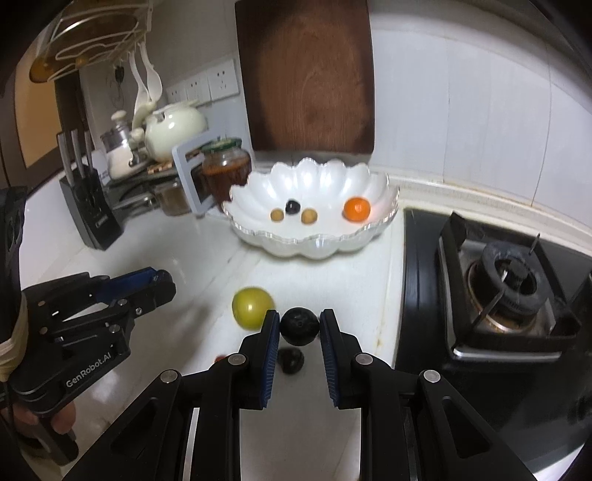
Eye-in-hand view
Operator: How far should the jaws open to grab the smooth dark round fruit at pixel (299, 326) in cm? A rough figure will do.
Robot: 2cm.
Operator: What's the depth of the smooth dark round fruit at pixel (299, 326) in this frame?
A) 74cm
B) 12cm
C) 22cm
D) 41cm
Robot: B
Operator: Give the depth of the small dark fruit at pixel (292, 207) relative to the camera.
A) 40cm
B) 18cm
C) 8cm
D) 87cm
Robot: A
